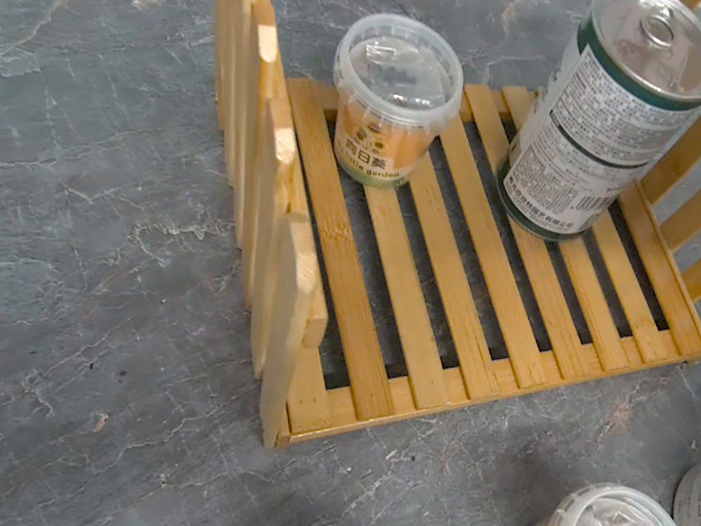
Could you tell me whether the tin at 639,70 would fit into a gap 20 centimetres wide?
Yes
